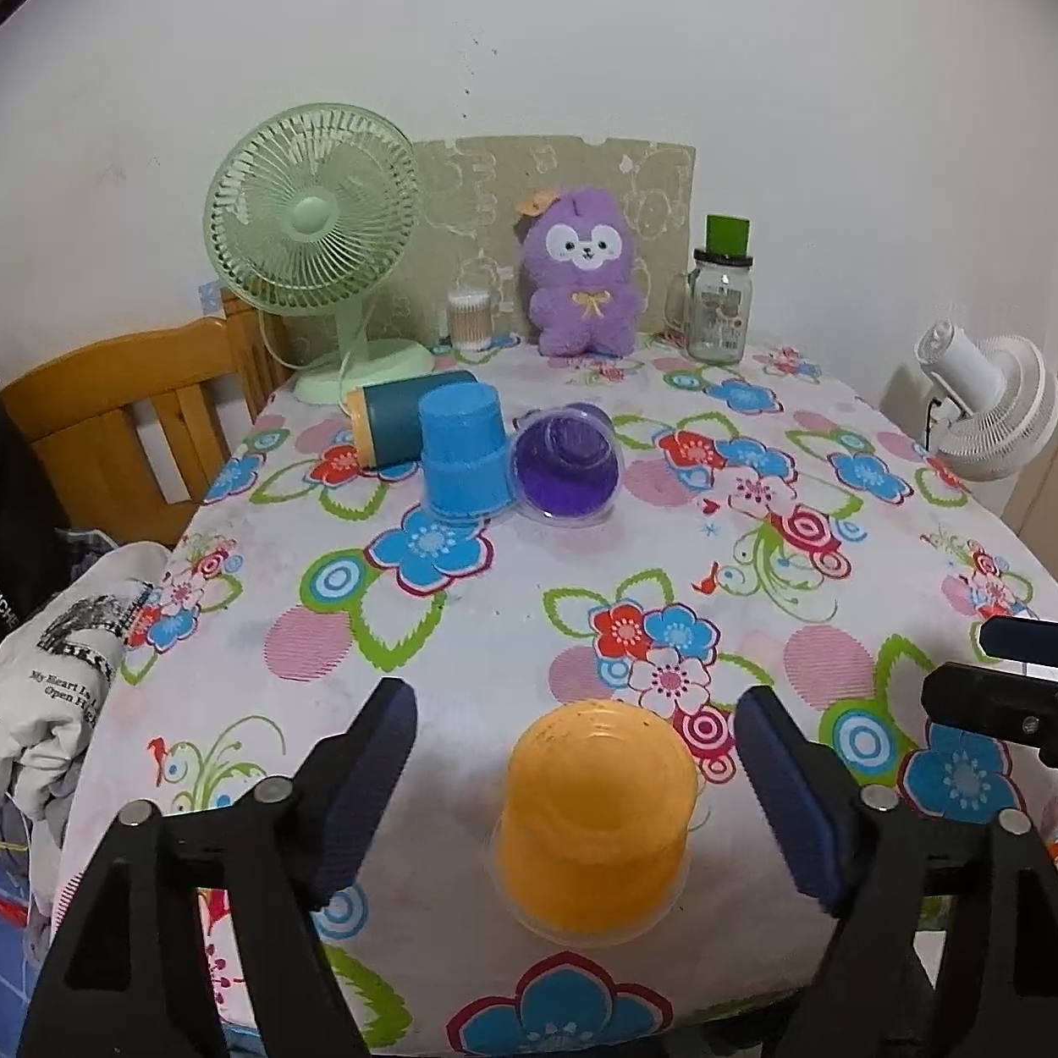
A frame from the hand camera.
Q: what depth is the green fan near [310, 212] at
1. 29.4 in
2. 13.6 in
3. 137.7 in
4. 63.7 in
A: 2
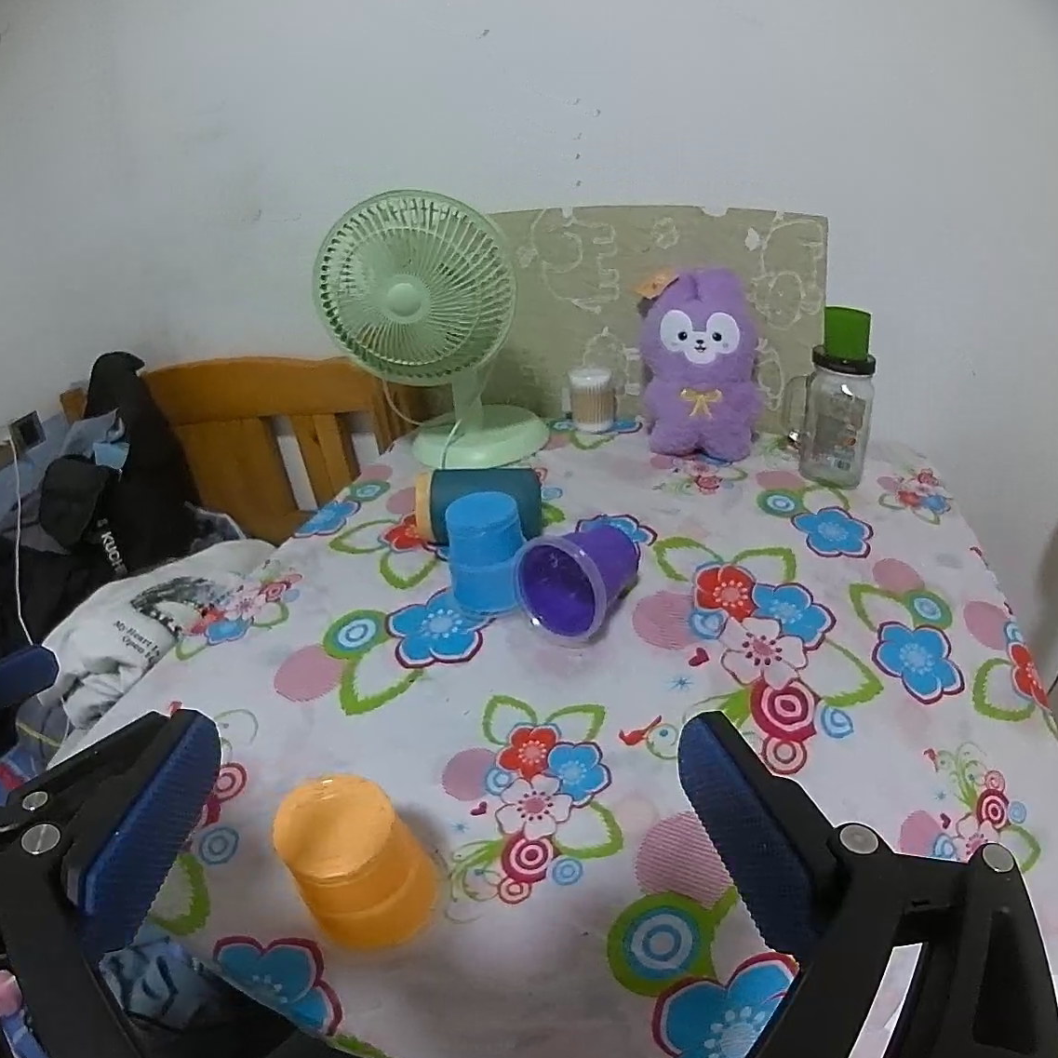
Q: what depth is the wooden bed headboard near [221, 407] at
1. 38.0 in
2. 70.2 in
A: 1
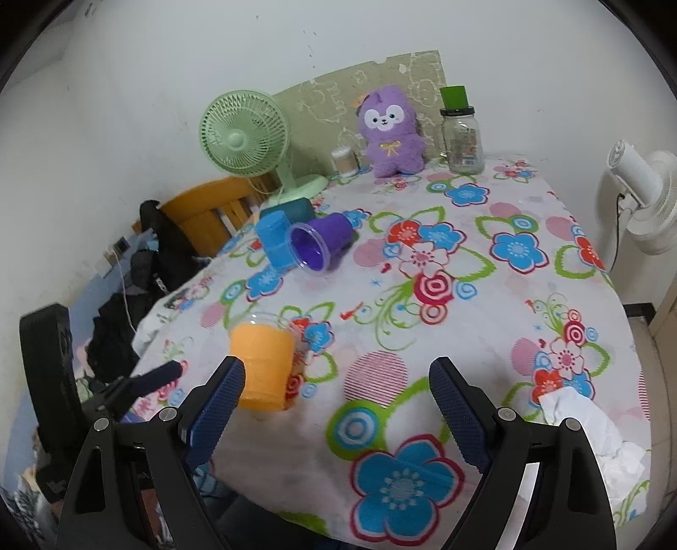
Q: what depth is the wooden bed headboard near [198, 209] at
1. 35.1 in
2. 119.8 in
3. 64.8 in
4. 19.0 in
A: 1
